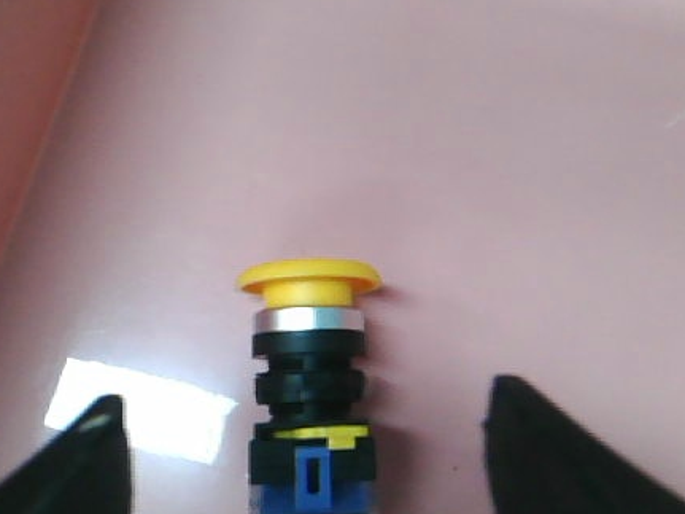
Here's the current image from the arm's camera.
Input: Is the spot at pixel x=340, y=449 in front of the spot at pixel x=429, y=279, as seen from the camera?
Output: Yes.
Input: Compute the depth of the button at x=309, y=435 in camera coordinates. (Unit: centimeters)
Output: 18.3
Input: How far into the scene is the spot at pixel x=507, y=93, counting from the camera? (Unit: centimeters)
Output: 24.7
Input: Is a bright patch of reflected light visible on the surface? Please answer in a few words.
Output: Yes, it is.
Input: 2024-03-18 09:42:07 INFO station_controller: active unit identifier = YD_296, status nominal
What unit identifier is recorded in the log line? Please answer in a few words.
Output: YD_296
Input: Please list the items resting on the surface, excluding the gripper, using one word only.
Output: Button
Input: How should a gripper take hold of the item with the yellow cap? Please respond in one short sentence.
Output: Grip it gently around its black body, avoiding pressure on the yellow cap.
